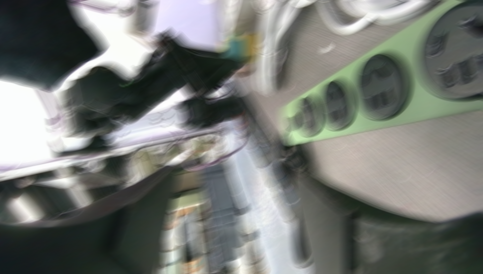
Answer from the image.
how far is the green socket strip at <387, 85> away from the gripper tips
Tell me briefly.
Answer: I'd put it at 3.8 inches.
